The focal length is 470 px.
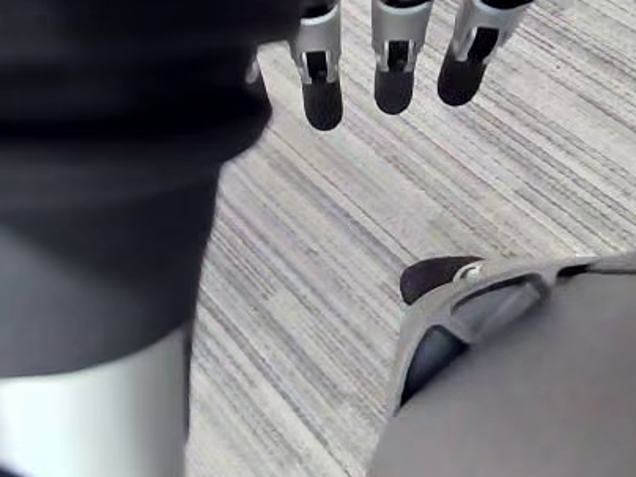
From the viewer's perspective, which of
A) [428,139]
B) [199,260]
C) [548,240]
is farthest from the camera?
[428,139]

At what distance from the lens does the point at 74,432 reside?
75 millimetres

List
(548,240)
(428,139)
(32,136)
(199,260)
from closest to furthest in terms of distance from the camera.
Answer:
1. (32,136)
2. (199,260)
3. (548,240)
4. (428,139)

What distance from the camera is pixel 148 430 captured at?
0.083 meters

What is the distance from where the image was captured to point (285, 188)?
2.360 feet

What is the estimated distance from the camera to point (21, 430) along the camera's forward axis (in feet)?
0.236

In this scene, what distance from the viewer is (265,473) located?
650 millimetres

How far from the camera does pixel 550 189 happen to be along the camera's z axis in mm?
590

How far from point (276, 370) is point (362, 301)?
15.3cm

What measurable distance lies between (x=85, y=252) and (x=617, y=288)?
0.396ft

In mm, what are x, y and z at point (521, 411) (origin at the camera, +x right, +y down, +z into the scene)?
(48, 41, 114)

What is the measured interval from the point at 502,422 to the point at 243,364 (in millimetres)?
605

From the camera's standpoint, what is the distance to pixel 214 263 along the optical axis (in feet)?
2.415

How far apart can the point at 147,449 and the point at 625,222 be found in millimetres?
619

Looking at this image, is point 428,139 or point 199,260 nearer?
point 199,260

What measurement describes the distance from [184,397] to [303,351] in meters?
0.582

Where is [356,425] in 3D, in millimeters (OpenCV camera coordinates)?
(49, 236, 622)

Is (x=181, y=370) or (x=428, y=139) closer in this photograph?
(x=181, y=370)

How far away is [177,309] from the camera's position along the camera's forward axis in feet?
0.257

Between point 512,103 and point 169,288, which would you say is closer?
point 169,288

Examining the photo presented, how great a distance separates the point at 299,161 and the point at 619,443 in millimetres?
648

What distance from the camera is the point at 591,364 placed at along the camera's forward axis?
110mm

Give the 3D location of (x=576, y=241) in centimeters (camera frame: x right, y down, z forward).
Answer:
(31.4, 0.3, 57.1)
